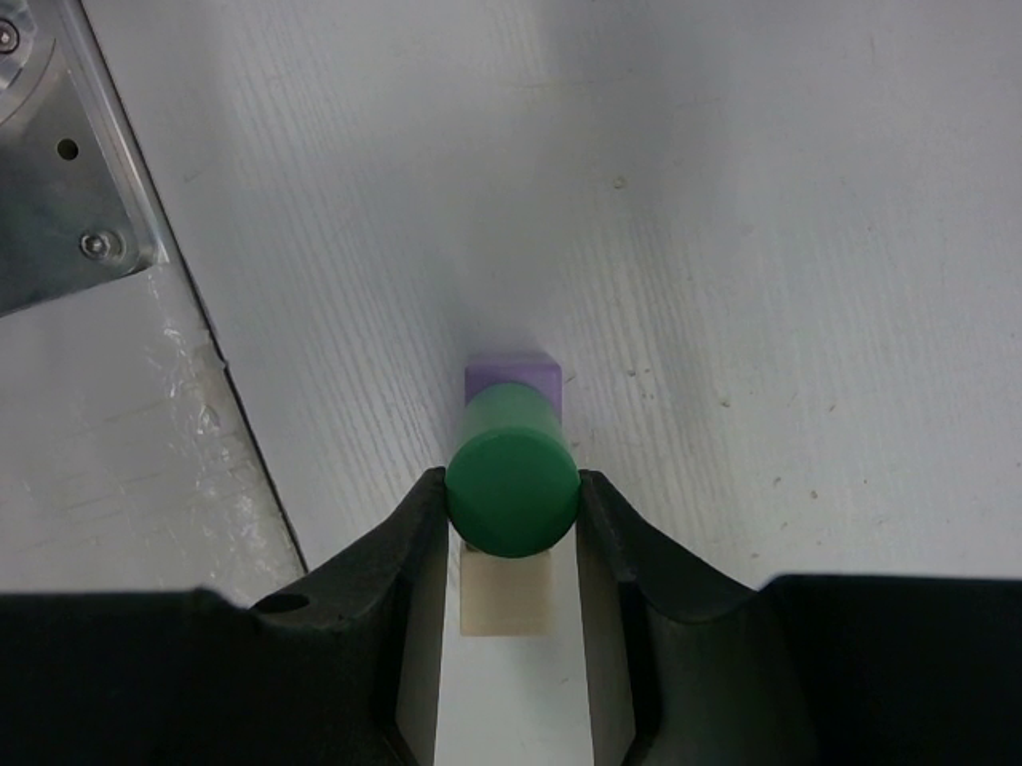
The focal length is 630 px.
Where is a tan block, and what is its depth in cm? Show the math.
Location: (511, 594)
Edges: (460, 591), (551, 591)
Size in the image = 551 - 460 = 91 px
Physical size ~ 2.9 cm
Depth = focal length * physical size / size in the image = 630 * 2.9 / 91 = 20.1 cm
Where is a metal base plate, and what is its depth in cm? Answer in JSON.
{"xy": [56, 176], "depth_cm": 18.8}
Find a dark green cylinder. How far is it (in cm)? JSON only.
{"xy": [511, 479], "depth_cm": 12.9}
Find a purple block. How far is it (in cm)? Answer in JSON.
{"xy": [513, 374], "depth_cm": 19.3}
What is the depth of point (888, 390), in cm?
22.9
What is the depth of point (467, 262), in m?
0.212
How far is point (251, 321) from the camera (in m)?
0.210
